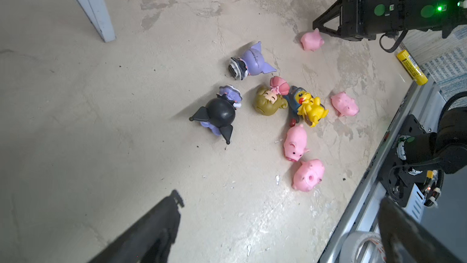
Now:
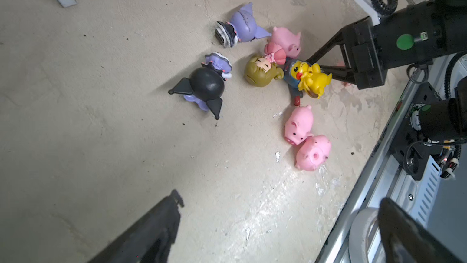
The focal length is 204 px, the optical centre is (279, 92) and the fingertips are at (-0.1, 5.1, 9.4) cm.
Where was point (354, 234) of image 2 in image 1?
[344, 256]
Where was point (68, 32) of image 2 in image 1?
[107, 63]
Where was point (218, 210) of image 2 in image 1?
[224, 227]
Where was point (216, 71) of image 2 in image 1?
[229, 102]
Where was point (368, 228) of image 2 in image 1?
[356, 249]
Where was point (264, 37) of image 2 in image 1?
[270, 72]
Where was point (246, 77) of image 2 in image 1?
[256, 107]
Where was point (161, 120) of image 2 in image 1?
[179, 142]
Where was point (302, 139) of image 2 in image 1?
[300, 157]
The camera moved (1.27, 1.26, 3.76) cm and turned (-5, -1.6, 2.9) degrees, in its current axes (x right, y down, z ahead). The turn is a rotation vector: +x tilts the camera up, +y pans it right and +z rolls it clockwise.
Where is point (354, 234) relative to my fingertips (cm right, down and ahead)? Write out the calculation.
Match in image 1: (344, 256)
Lens distortion: small
Corrected for the turn = (344, 256) rotated by (5, 1.6, -2.9) degrees = (353, 227)
Disparity in y = 227 − 234 = -7 px, too small to triangulate
Depth ≈ 25.5 cm
Right of the camera ≈ 9.5 cm
Down from the camera ≈ 16.7 cm
From the fingertips = (right, down, depth) − fingertips = (9.5, 16.7, 25.5) − (-0.1, 5.1, 9.4) = (9.6, 11.6, 16.1) cm
Would closing now pinch that exact spot? no
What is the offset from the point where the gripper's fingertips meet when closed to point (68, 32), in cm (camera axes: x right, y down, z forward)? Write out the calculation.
Match in image 1: (107, 63)
Lens distortion: small
Corrected for the turn = (107, 63) rotated by (5, 1.6, -2.9) degrees = (113, 54)
Disparity in x = 113 − 68 = 45 px
Pixels from centre = 113 − 279 = -166 px
Depth = (focal length × move right − pixels from centre × move ahead) / disparity = (204 × 1.27 − (-166) × 3.76) / 45 = (259.08 − (-624.16)) / 45 = 883.24 / 45 = 19.6 cm
Right of the camera ≈ -20.3 cm
Down from the camera ≈ -5.5 cm
From the fingertips = (right, down, depth) − fingertips = (-20.3, -5.5, 19.6) − (-0.1, 5.1, 9.4) = (-20.2, -10.6, 10.2) cm
Would closing now pinch that exact spot? no
